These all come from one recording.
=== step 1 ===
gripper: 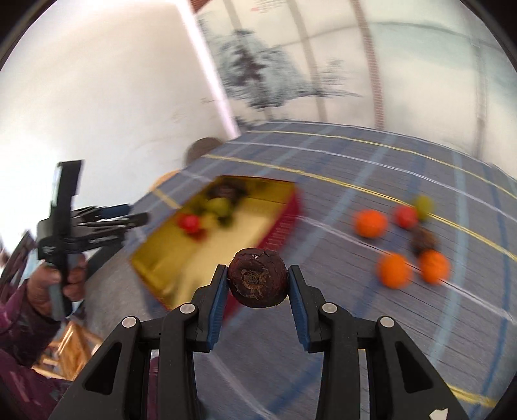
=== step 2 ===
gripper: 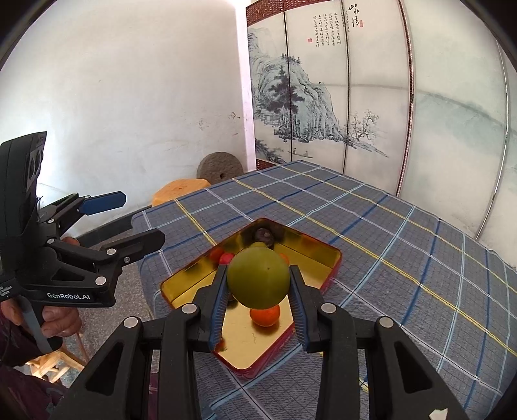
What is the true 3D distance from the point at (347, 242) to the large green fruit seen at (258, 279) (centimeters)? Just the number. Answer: 34.3
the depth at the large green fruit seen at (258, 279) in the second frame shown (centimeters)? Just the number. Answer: 10.2
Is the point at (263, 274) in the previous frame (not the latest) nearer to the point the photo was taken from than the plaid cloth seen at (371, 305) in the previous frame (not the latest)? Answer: yep
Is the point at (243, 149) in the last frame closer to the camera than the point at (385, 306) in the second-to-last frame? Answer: nope
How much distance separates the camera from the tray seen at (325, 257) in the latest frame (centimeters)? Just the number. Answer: 32.8
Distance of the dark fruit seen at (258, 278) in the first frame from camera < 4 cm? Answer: nope
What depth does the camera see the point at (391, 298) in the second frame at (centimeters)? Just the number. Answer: 25.7
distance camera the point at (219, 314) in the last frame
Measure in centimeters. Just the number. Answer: 8.4
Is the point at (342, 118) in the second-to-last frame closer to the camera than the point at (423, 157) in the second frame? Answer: nope
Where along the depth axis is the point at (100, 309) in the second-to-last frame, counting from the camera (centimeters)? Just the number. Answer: 106.9
